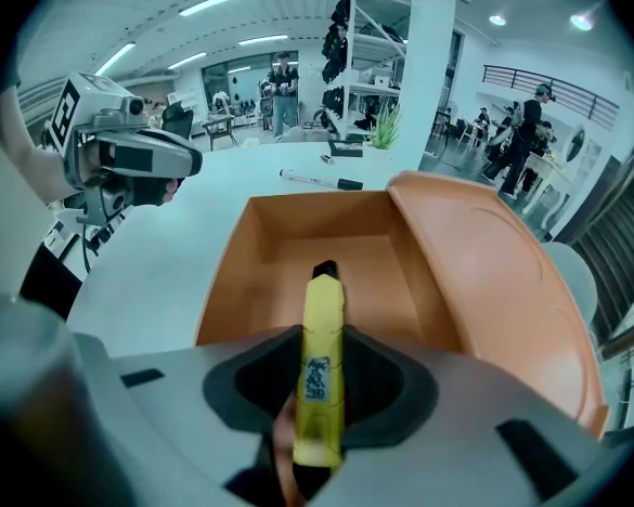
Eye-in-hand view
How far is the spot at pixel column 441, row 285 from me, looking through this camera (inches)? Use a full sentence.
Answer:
The camera's distance to the spot at pixel column 441, row 285 comes out to 2.8 inches.
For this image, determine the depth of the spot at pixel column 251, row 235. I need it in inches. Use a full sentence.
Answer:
The distance between the lens and the spot at pixel column 251, row 235 is 5.4 inches.
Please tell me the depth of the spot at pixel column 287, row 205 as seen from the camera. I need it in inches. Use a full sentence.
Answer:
The z-distance from the camera to the spot at pixel column 287, row 205 is 5.4 inches.
